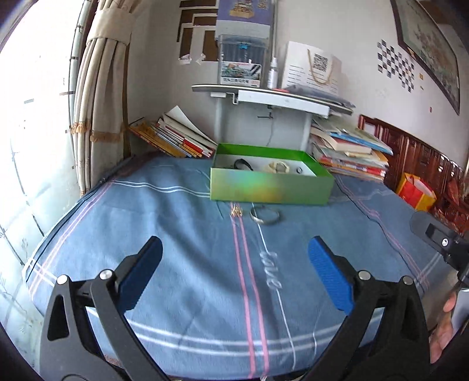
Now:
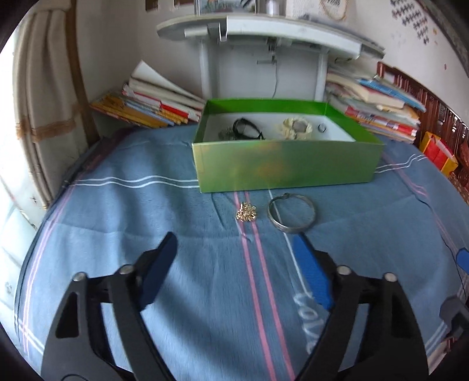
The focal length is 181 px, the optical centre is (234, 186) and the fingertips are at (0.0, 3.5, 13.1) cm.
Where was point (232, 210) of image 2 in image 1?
[228, 210]
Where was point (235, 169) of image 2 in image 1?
[234, 187]
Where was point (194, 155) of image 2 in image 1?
[211, 174]
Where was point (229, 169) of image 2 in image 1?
[230, 186]
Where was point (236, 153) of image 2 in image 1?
[235, 177]
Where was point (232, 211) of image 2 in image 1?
[228, 211]
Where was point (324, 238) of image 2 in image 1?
[283, 230]
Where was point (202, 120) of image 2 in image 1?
[216, 156]
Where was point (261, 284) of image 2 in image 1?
[241, 246]
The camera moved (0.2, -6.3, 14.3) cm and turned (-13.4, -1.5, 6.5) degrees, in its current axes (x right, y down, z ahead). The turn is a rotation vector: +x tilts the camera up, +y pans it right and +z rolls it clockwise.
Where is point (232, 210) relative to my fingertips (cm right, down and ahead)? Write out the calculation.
Match in image 1: (228, 210)
Lens distortion: small
Corrected for the turn = (228, 210) rotated by (13.4, 1.5, -6.5) degrees = (233, 168)
Disparity in y = 168 − 210 = -42 px
Pixels from centre = 168 − 186 = -18 px
Depth = (focal length × move down − pixels from centre × move ahead) ÷ disparity = (181 × (-6.3) − (-18) × 14.3) ÷ (-42) = (-1140.3 − (-257.4)) ÷ (-42) = -882.9 ÷ (-42) = 21.0 cm
Right of the camera = (x − centre x) × depth ÷ focal length = (232 − 234) × 21.0 ÷ 181 = -0.2 cm
Down from the camera = (y − centre y) × depth ÷ focal length = (210 − 186) × 21.0 ÷ 181 = 2.8 cm
From the fingertips = (right, down, depth) − fingertips = (-0.2, 2.8, 21.0) − (0.0, 3.5, 13.1) = (-0.2, -0.7, 7.9) cm
Between the fingers? no
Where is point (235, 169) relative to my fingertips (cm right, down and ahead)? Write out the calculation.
Match in image 1: (234, 187)
Lens distortion: small
Corrected for the turn = (234, 187) rotated by (13.4, 1.5, -6.5) degrees = (236, 144)
Disparity in y = 144 − 169 = -25 px
Pixels from centre = 144 − 186 = -42 px
Depth = (focal length × move down − pixels from centre × move ahead) ÷ disparity = (181 × (-6.3) − (-42) × 14.3) ÷ (-25) = (-1140.3 − (-600.6)) ÷ (-25) = -539.7 ÷ (-25) = 21.6 cm
Right of the camera = (x − centre x) × depth ÷ focal length = (235 − 234) × 21.6 ÷ 181 = 0.1 cm
Down from the camera = (y − centre y) × depth ÷ focal length = (169 − 186) × 21.6 ÷ 181 = -2.0 cm
From the fingertips = (right, down, depth) − fingertips = (0.1, -2.0, 21.6) − (0.0, 3.5, 13.1) = (0.1, -5.5, 8.5) cm
Between the fingers? no
